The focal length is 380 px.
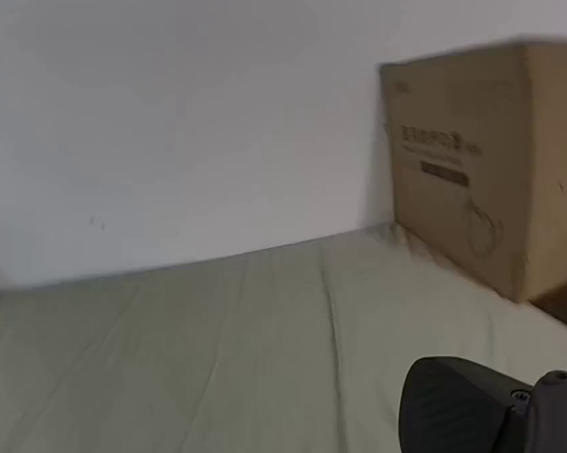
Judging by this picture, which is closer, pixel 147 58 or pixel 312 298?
pixel 312 298

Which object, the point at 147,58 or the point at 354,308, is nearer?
the point at 354,308

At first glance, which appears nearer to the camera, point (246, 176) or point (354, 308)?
point (354, 308)

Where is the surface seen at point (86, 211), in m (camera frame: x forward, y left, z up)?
(1.017, 0.575, 0.038)

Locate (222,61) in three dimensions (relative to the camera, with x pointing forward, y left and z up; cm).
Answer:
(98.3, 15.7, 45.7)

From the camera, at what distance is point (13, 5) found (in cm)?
78.6

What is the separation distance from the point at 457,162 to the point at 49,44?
113.4 centimetres

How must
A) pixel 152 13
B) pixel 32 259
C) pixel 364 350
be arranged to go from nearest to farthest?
pixel 364 350
pixel 152 13
pixel 32 259

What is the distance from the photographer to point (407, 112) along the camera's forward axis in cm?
101.5

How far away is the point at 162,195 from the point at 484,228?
849 millimetres

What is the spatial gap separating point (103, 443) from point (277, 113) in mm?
913

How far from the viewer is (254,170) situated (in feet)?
3.581

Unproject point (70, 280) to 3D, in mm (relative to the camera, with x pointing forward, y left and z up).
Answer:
(1063, 660, -187)

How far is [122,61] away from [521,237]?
1.064m

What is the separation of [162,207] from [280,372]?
25.22 inches

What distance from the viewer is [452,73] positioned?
2.460ft

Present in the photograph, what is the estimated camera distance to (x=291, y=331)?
2.386 ft

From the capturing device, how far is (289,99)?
3.461 ft

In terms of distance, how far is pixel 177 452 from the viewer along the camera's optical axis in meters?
0.477

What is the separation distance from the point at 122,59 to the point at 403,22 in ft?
2.831

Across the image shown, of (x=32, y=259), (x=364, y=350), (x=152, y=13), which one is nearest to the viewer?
(x=364, y=350)

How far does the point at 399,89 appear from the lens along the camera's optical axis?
39.79 inches

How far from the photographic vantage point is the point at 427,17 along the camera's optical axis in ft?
3.491
